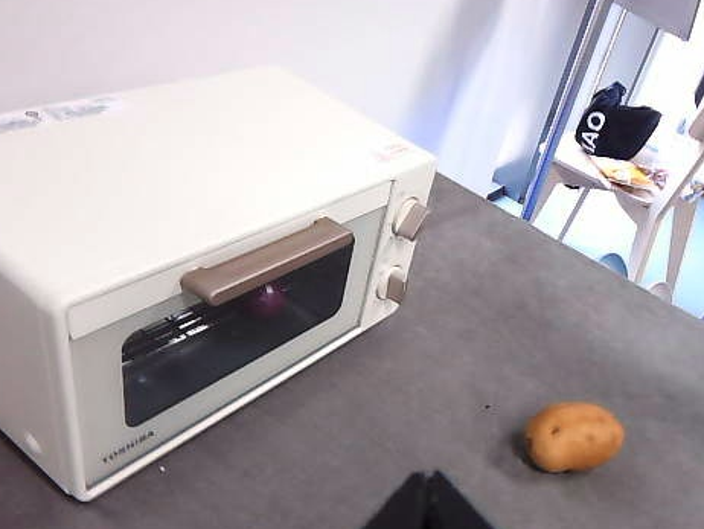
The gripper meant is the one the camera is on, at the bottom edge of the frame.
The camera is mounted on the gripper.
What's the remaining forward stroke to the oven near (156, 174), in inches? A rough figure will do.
~15 inches
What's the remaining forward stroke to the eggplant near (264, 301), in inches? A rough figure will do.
~16 inches
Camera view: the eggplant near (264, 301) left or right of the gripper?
Left
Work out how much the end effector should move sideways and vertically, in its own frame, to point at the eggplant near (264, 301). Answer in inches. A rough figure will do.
Left by 5 inches, down by 3 inches
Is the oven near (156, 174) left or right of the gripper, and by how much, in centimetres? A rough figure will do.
Left by 19 centimetres
